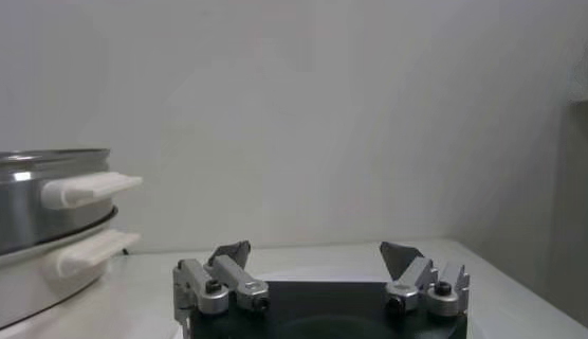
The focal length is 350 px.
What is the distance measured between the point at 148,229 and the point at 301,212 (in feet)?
1.025

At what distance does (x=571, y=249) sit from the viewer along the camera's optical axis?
74.0cm

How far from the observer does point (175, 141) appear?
68.5cm

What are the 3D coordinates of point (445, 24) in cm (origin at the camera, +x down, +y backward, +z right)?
(-27.3, -65.6, 28.8)

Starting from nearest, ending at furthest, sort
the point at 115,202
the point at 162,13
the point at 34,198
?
1. the point at 34,198
2. the point at 162,13
3. the point at 115,202

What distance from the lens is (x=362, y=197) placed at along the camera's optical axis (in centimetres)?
70.8

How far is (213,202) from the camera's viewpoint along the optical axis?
705 mm

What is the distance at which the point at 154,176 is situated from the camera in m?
0.695

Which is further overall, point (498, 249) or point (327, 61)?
point (498, 249)

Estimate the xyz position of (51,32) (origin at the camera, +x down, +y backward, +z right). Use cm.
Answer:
(-25.2, -64.8, -44.7)

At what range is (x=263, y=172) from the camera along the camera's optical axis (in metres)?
0.697

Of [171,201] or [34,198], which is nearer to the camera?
[34,198]

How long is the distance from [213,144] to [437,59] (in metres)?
0.462

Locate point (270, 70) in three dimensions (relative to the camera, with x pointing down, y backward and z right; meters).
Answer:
(-0.187, -0.664, -0.045)

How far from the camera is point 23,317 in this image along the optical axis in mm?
276

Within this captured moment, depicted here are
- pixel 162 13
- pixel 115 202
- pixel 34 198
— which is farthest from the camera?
pixel 115 202

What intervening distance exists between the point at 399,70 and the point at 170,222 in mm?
541

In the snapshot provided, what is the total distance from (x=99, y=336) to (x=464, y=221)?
26.25 inches

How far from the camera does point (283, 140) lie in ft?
2.253

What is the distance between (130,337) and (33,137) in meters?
0.503

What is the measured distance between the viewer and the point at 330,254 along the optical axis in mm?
663

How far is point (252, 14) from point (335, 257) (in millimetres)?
475

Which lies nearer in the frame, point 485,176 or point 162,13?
point 162,13
